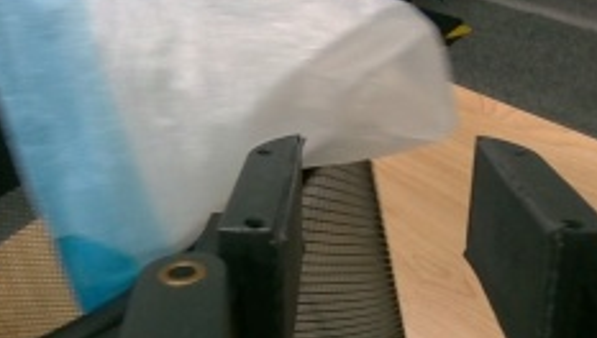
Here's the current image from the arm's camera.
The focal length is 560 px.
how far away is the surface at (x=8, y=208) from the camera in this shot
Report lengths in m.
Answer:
I'd estimate 1.665 meters.
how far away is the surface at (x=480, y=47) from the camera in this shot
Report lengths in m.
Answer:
I'd estimate 1.610 meters.
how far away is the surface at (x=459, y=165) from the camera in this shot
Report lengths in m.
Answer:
I'd estimate 0.493 meters.
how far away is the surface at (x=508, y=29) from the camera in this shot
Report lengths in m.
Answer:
I'd estimate 1.630 meters.
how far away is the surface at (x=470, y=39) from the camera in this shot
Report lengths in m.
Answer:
I'd estimate 1.656 meters.
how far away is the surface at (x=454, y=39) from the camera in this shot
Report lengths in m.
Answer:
I'd estimate 1.678 meters.
